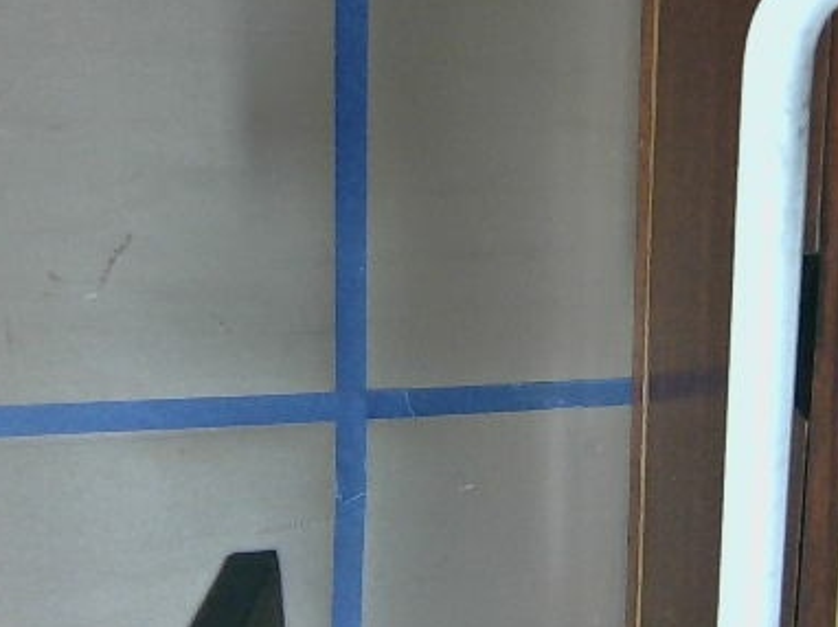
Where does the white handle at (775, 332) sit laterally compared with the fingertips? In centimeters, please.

Right by 3.5 centimeters.

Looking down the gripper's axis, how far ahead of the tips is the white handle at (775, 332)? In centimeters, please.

Approx. 2.2 centimeters.

